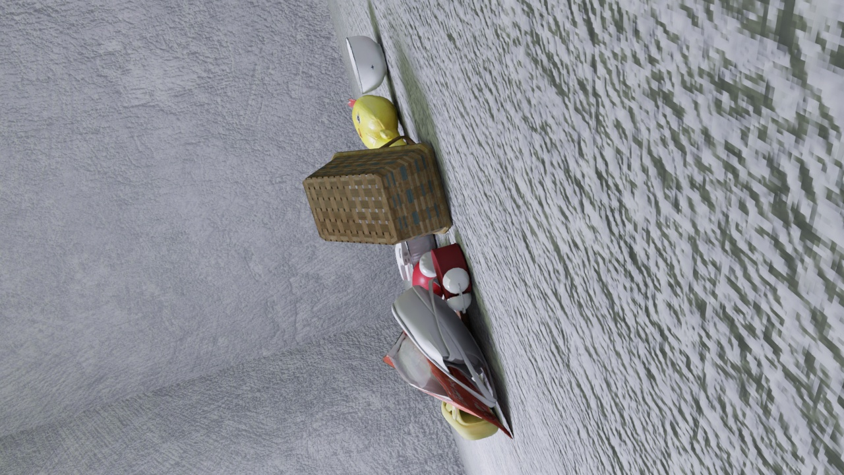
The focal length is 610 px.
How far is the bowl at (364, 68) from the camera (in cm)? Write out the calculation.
Edges: (359, 35), (372, 90)
Actual size parallel to the image plane ≈ 11.4 cm
Size in the image = √((372 - 359)² + (90 - 35)²) = 57 px
Depth = focal length · actual size / size in the image = 610 · 11.4 / 57 = 122.0 cm
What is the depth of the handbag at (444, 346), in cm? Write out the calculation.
Edges: (403, 291), (497, 403)
Actual size parallel to the image plane ≈ 24.0 cm
Size in the image = √((497 - 403)² + (403 - 291)²) = 146 px
Depth = focal length · actual size / size in the image = 610 · 24.0 / 146 = 100.3 cm
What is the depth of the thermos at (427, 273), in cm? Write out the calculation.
Edges: (426, 252), (440, 296)
Actual size parallel to the image plane ≈ 9.2 cm
Size in the image = √((440 - 426)² + (296 - 252)²) = 46 px
Depth = focal length · actual size / size in the image = 610 · 9.2 / 46 = 122.0 cm
